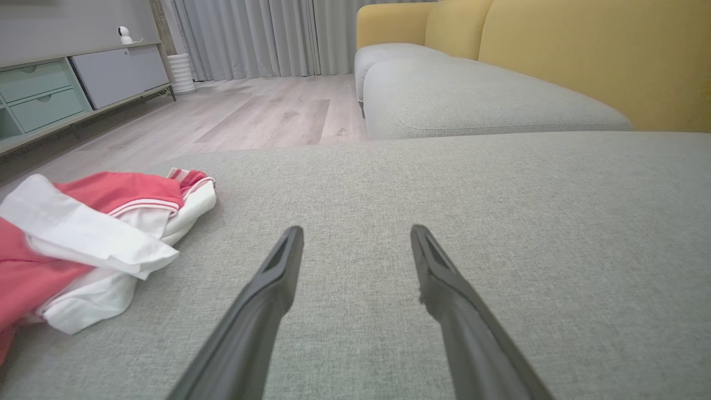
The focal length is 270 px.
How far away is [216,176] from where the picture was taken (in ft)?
1.06

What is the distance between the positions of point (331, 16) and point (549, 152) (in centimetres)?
353.6

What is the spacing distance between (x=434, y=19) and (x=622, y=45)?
73.13 inches

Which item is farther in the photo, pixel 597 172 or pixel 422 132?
pixel 422 132

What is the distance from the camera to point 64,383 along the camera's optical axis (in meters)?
0.14

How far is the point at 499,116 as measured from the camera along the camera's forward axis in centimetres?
57.0

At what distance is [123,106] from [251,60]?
156.5 centimetres

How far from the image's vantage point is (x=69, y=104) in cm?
148.9

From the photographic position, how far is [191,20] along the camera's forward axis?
302.5 centimetres

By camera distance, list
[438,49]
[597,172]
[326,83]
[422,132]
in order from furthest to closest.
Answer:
[326,83] > [438,49] > [422,132] > [597,172]

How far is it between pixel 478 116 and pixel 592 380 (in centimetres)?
54.9

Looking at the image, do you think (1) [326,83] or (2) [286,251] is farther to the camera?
(1) [326,83]

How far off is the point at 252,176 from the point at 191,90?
317.8cm

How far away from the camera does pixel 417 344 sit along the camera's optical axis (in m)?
0.14

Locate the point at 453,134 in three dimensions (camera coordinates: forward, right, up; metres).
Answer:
(0.561, 0.202, 0.161)

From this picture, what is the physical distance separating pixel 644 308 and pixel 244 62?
3.99 metres

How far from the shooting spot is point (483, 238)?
0.20 m

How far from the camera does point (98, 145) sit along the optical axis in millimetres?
1577

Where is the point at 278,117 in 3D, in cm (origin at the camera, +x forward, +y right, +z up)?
(185.5, -53.1, 65.2)

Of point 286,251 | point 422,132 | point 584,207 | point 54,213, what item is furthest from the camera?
point 422,132

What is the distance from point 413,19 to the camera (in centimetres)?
234.3

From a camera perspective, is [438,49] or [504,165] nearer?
[504,165]

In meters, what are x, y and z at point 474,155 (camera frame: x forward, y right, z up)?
(0.319, 0.139, 0.067)
